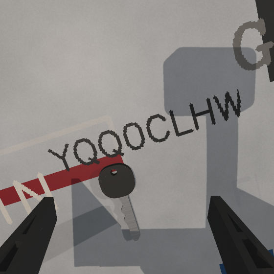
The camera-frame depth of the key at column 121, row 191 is six inches.
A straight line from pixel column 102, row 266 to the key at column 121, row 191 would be two inches long.
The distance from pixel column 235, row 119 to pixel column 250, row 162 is one inch.
